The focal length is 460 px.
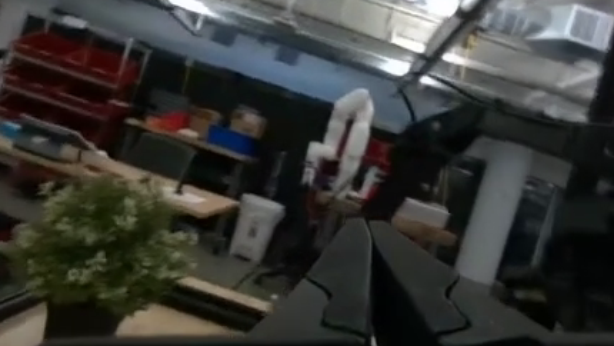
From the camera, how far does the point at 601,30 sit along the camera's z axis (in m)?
3.921

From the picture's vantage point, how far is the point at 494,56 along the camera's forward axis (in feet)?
16.108

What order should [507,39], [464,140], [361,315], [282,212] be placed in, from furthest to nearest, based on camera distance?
[282,212] > [507,39] > [464,140] > [361,315]

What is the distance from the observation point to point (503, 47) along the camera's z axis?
486.4cm

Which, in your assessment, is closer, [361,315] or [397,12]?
[361,315]

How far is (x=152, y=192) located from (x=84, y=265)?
0.353 feet

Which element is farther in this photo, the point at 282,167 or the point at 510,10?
the point at 282,167

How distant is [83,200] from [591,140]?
549 mm

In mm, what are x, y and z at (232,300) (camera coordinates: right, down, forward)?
(-138, 236, 862)

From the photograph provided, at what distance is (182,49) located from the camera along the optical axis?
218.09 inches

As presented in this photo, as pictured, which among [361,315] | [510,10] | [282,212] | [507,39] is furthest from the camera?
[282,212]

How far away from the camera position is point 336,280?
74 mm

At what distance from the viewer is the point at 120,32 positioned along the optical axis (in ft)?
18.119

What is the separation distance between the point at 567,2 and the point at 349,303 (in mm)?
4801

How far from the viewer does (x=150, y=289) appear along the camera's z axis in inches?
19.98

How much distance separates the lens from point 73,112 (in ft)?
17.418

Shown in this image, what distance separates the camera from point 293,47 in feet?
18.166

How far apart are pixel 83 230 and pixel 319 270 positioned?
0.466m

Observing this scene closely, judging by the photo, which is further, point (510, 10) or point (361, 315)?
point (510, 10)

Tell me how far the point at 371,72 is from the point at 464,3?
75.78 inches

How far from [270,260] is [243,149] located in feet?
4.380

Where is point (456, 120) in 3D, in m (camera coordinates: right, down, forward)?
(0.202, -0.070, 0.618)

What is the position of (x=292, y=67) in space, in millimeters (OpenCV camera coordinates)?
(-175, -1252, 5525)
